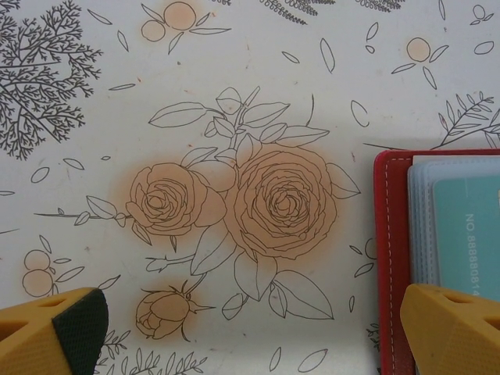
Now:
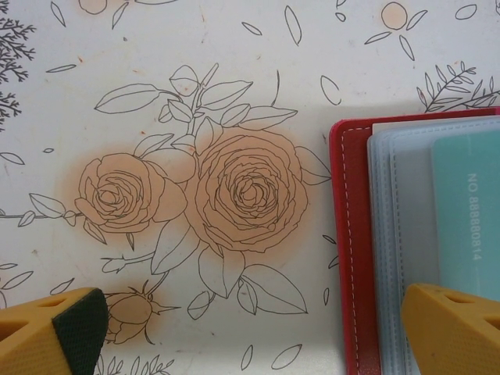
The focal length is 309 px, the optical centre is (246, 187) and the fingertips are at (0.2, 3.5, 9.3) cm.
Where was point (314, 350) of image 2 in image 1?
[339, 355]
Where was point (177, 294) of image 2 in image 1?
[213, 294]
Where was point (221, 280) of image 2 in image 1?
[254, 283]
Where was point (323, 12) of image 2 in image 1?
[354, 45]
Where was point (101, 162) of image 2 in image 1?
[152, 171]
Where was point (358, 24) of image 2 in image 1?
[386, 56]
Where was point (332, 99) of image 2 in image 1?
[361, 121]
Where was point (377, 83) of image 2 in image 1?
[402, 109]
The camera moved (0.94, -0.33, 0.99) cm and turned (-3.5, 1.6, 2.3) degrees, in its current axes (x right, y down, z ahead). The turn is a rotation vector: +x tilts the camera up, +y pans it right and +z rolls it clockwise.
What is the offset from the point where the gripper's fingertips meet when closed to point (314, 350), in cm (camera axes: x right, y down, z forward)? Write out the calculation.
Same point in image 1: (339, 355)
Lens distortion: small
With the camera's turn undone = (339, 355) rotated by (3.5, -1.6, -2.3) degrees = (333, 327)
Parallax in y = 327 - 350 = -23 px
Pixels from centre = 327 - 187 = 140 px
Depth = (focal length · move down - pixels from centre · move ahead) / parallax = (309 · (-0.33) - 140 · 0.99) / (-23) = (-101.97 - 138.6) / (-23) = -240.57 / (-23) = 10.5 cm
Right of the camera = (x - centre x) · depth / focal length = (314 - 246) · 10.5 / 309 = 2.3 cm
Down from the camera = (y - centre y) · depth / focal length = (350 - 187) · 10.5 / 309 = 5.5 cm
From the fingertips = (right, down, depth) - fingertips = (2.3, 5.5, 10.5) - (0.2, 3.5, 9.3) = (2.1, 2.0, 1.2) cm
Would closing now pinch that exact spot? no
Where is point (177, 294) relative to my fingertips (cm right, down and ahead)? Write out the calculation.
Same point in image 1: (213, 294)
Lens distortion: small
With the camera's turn undone = (213, 294) rotated by (3.5, -1.6, -2.3) degrees = (209, 275)
Parallax in x = 209 - 177 = 32 px
Pixels from centre = 209 - 246 = -37 px
Depth = (focal length · move right - pixels from centre · move ahead) / parallax = (309 · 0.94 - (-37) · 0.99) / 32 = (290.46 - (-36.63)) / 32 = 327.09 / 32 = 10.2 cm
Right of the camera = (x - centre x) · depth / focal length = (177 - 246) · 10.2 / 309 = -2.3 cm
Down from the camera = (y - centre y) · depth / focal length = (294 - 187) · 10.2 / 309 = 3.5 cm
From the fingertips = (right, down, depth) - fingertips = (-2.3, 3.5, 10.2) - (0.2, 3.5, 9.3) = (-2.5, 0.0, 0.9) cm
Would closing now pinch that exact spot? maybe
